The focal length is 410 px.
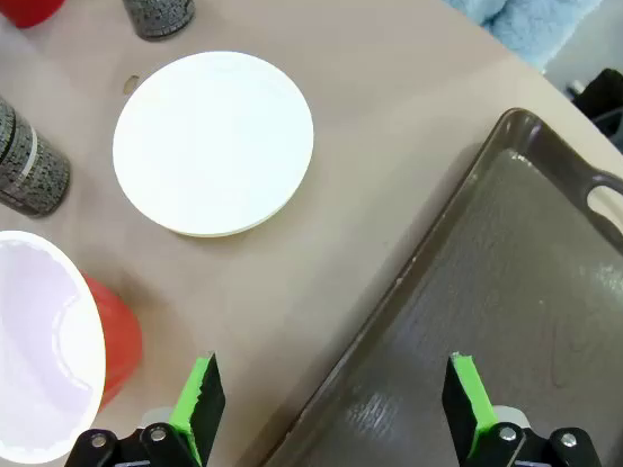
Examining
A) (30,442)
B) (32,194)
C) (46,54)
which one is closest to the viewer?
(30,442)

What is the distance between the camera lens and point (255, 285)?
0.250m

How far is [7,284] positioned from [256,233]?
15.2 cm

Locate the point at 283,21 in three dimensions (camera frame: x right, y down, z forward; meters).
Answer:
(-0.023, -0.168, 0.295)

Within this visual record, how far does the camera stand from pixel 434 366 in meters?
0.245

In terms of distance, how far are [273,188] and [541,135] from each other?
20.7 cm

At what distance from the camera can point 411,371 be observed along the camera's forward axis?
243mm

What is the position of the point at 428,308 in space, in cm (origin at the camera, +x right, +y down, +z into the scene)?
(7.5, 4.8, 25.3)

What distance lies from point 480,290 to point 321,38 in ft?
0.726

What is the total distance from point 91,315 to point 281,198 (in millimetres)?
115

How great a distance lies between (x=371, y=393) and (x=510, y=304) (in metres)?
0.115

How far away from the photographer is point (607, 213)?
28.5 cm

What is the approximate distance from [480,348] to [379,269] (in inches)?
3.46

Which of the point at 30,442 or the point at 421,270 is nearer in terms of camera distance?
the point at 30,442

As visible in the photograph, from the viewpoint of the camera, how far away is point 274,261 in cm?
25.5

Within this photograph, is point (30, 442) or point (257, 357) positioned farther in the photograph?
point (257, 357)

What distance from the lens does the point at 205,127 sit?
22.7cm

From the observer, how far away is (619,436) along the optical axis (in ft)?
0.798

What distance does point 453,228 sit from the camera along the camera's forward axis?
10.49 inches

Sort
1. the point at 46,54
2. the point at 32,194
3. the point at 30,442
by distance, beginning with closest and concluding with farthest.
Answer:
the point at 30,442 < the point at 32,194 < the point at 46,54

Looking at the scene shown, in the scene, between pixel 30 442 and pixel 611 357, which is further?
pixel 611 357

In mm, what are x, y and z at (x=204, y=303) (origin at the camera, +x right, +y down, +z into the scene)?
(-67, 43, 245)

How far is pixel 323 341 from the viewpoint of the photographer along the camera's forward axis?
24.7 centimetres
